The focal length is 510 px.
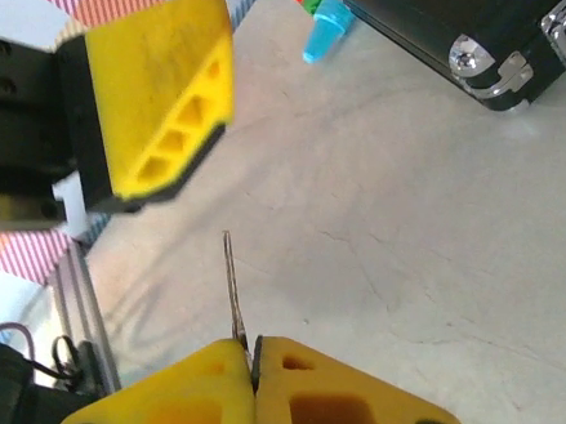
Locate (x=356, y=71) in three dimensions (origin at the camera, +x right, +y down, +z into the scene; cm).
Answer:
(6.0, -11.6, 41.5)

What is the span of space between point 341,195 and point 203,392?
0.302 m

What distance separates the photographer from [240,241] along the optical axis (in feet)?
1.415

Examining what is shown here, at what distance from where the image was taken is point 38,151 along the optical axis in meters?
0.157

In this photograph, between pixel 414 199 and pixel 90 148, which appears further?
pixel 414 199

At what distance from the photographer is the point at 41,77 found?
0.162m

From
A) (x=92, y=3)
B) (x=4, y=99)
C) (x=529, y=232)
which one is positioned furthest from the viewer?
(x=92, y=3)

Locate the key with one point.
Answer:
[232, 293]

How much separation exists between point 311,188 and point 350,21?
15.7cm

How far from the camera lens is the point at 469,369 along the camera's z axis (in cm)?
25.6

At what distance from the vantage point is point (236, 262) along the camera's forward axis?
422 millimetres

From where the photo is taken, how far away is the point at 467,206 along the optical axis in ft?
0.963

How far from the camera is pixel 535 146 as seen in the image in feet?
0.914

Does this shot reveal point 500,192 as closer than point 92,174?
No

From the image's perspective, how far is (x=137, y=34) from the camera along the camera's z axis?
14.3 cm

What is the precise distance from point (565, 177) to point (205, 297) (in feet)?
0.927

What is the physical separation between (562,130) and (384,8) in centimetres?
12.7

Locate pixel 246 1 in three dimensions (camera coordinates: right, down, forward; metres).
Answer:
(-0.051, -0.297, 0.695)
